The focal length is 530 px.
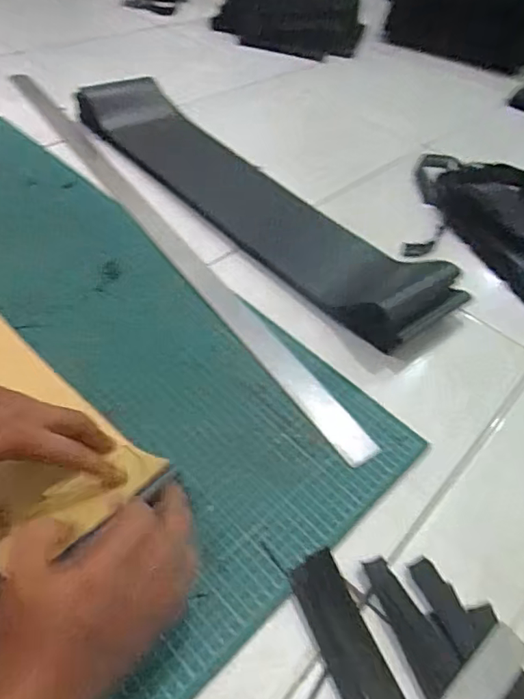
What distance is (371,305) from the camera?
597mm

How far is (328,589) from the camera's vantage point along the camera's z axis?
0.44 m

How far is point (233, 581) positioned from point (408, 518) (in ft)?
0.56

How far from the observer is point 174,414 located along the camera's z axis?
541 millimetres

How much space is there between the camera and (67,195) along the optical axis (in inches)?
30.78

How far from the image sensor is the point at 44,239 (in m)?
0.72

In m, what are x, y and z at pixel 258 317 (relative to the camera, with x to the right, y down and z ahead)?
(-0.005, -0.040, 0.657)

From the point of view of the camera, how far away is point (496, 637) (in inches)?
16.50

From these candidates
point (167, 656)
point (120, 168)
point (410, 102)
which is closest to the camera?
point (167, 656)

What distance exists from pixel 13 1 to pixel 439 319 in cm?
144.0

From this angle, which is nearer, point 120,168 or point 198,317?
point 198,317

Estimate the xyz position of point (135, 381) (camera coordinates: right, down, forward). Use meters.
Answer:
(-0.137, 0.034, 0.566)

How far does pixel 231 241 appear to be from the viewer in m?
0.76

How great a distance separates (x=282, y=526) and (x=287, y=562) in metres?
0.03

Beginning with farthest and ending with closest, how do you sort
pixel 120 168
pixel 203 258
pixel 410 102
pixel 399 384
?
pixel 410 102
pixel 120 168
pixel 203 258
pixel 399 384

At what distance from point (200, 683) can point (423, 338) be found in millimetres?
426

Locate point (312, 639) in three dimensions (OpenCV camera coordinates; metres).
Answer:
(0.039, 0.226, 0.410)

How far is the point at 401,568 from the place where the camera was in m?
0.45

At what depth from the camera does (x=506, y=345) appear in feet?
2.16

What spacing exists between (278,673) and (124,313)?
16.49 inches

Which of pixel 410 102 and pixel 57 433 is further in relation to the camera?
pixel 410 102

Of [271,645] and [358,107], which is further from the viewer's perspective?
[358,107]

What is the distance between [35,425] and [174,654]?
20.1 cm
